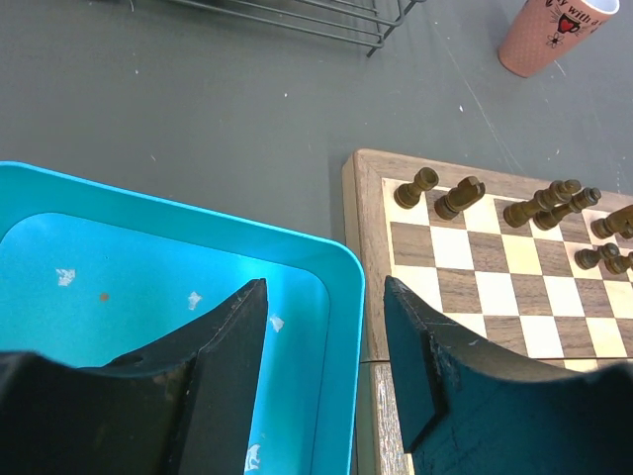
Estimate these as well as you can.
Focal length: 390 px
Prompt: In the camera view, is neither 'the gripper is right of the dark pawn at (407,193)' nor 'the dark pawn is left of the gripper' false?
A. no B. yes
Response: A

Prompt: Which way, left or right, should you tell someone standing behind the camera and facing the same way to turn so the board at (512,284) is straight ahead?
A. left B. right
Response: B

